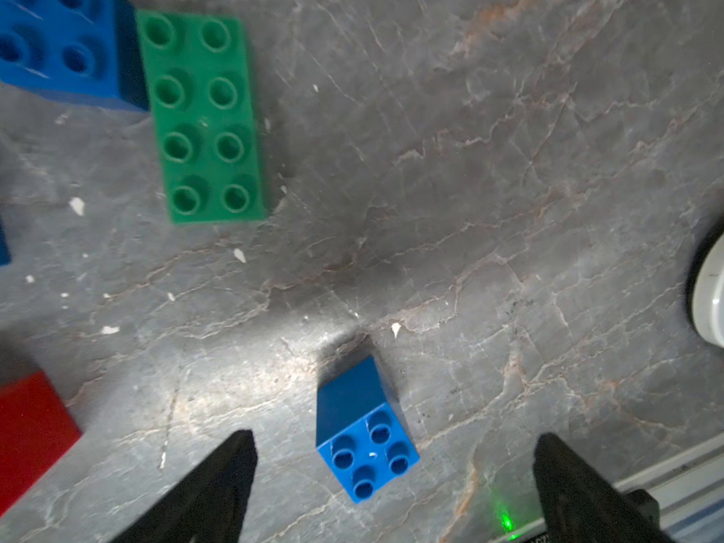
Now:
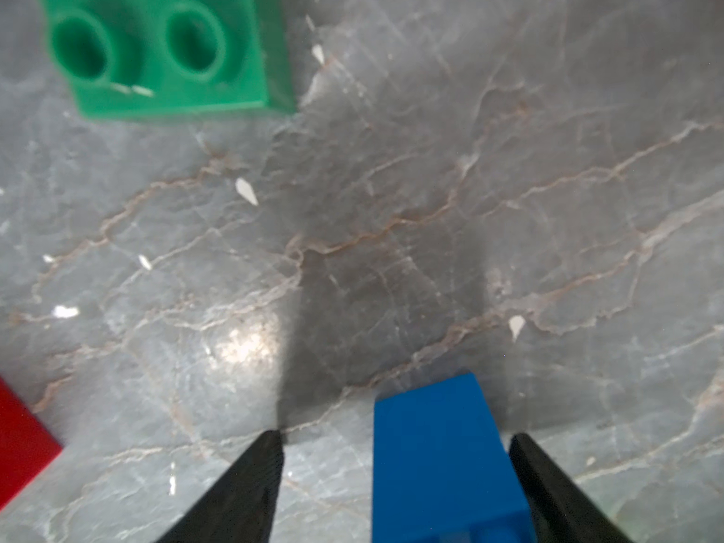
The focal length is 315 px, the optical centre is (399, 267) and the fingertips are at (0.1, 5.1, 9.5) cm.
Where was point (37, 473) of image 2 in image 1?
[56, 460]
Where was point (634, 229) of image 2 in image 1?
[451, 274]
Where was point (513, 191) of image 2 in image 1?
[386, 255]
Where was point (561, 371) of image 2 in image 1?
[424, 356]
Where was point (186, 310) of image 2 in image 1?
[193, 326]
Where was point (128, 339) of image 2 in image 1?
[150, 347]
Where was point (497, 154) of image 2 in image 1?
[376, 236]
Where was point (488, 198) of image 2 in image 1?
[373, 258]
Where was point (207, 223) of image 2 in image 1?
[214, 273]
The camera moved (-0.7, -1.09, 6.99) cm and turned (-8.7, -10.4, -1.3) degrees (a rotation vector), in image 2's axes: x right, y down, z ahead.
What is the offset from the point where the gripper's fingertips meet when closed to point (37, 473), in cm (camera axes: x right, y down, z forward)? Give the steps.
Match in image 1: (56, 460)
Lens distortion: small
Corrected for the turn = (56, 460) rotated by (8.7, 10.4, 1.3) degrees = (175, 371)
Disparity in x = 175 - 37 = 138 px
Pixels from centre = 175 - 399 = -224 px
Depth = (focal length · move right - pixels from centre · move ahead) / disparity = (315 · (-0.7) - (-224) · 6.99) / 138 = (-220.5 - (-1565.76)) / 138 = 1345.26 / 138 = 9.7 cm
Right of the camera ≈ -11.2 cm
Down from the camera ≈ 6.0 cm
From the fingertips = (right, down, depth) - fingertips = (-11.2, 6.0, 9.7) - (0.1, 5.1, 9.5) = (-11.3, 0.9, 0.2) cm
Would the fingertips close on that exact spot? no
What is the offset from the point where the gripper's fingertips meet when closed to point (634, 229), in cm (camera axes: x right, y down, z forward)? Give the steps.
Match in image 1: (451, 274)
Lens distortion: small
Corrected for the turn = (451, 274) rotated by (8.7, 10.4, 1.3) degrees = (513, 227)
Disparity in x = 513 - 634 = -121 px
Pixels from centre = 513 - 399 = 114 px
Depth = (focal length · move right - pixels from centre · move ahead) / disparity = (315 · (-0.7) - 114 · 6.99) / (-121) = (-220.5 - 796.86) / (-121) = -1017.36 / (-121) = 8.4 cm
Right of the camera = (x - centre x) · depth / focal length = (634 - 399) · 8.4 / 315 = 6.3 cm
Down from the camera = (y - centre y) · depth / focal length = (229 - 267) · 8.4 / 315 = -1.0 cm
From the fingertips = (right, down, depth) - fingertips = (6.3, -1.0, 8.4) - (0.1, 5.1, 9.5) = (6.2, -6.1, -1.1) cm
Would the fingertips close on that exact spot? no
